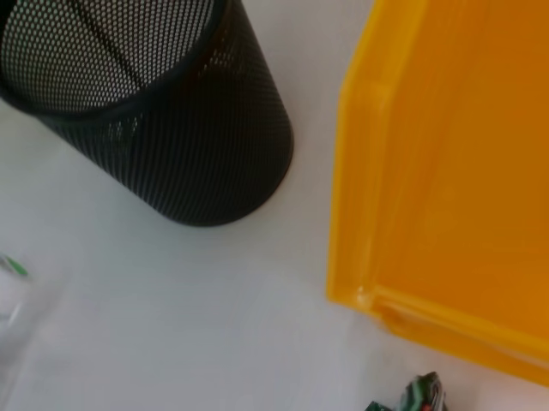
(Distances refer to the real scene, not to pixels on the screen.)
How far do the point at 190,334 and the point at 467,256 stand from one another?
0.118m

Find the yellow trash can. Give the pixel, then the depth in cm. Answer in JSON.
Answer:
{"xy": [455, 171], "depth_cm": 21.8}

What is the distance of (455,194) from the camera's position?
21.5cm

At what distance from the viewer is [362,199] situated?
12.8cm

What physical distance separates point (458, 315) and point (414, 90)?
6.3 cm

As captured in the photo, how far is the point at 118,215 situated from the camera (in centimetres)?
25.0

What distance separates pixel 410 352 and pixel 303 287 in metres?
0.049

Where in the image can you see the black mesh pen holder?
[171,119]

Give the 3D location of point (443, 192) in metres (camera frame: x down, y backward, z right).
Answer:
(-0.006, -0.216, 0.067)

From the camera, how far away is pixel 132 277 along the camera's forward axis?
0.235 metres

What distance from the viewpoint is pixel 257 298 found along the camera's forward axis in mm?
219

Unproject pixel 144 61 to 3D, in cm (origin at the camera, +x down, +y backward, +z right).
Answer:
(-6.3, -22.4, -5.8)

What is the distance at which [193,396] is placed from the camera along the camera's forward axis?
8.25 inches

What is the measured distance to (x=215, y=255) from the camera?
0.755 feet

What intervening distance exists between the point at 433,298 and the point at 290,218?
68 millimetres

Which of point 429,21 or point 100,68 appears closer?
point 429,21

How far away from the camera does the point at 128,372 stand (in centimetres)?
21.9

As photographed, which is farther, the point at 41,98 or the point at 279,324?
the point at 279,324

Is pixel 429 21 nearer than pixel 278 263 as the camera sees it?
Yes
